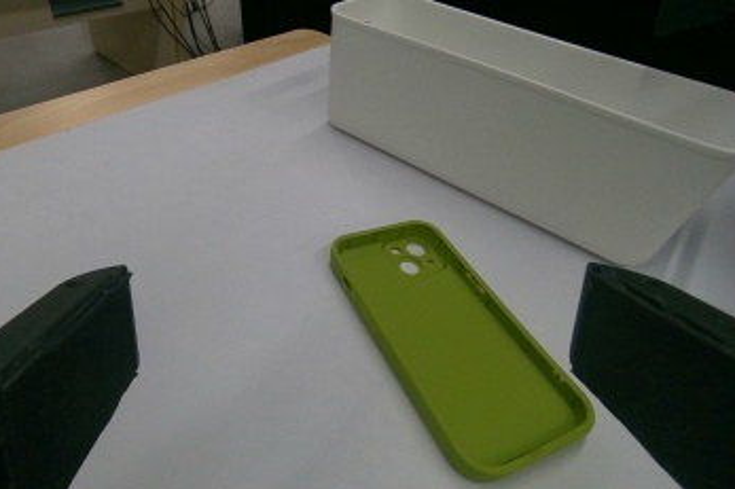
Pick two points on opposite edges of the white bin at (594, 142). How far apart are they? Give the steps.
Physical size ≈ 25.7 cm
Edge pixels: (331, 73), (714, 189)
Apparent size = √((714 - 331)² + (189 - 73)²) = 400 px
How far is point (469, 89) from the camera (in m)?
0.301
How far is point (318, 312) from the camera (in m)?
0.256
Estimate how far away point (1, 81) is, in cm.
168.1
